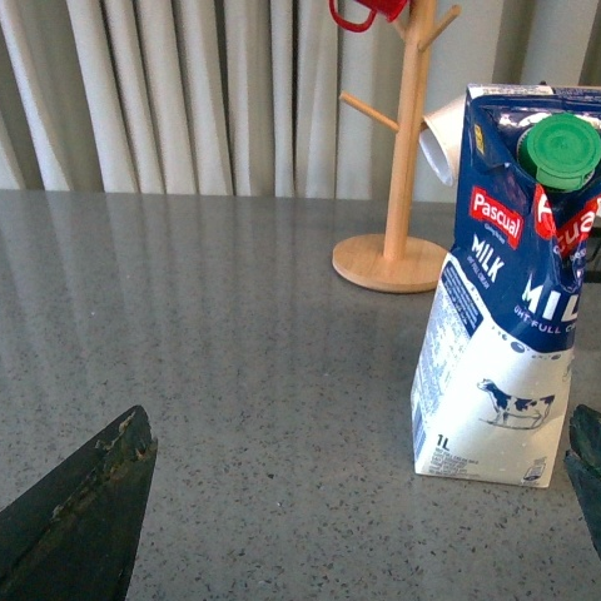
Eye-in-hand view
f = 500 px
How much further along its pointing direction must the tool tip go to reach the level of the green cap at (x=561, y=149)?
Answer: about 12.7 cm
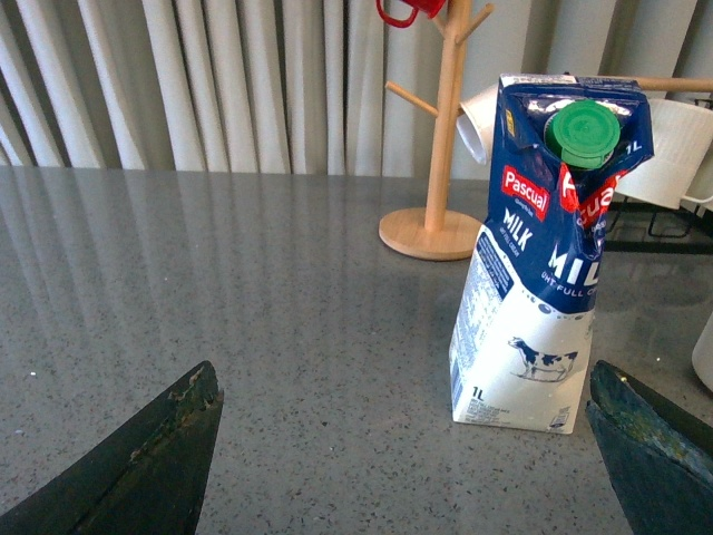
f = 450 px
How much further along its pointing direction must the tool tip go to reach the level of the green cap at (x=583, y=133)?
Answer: about 12.7 cm
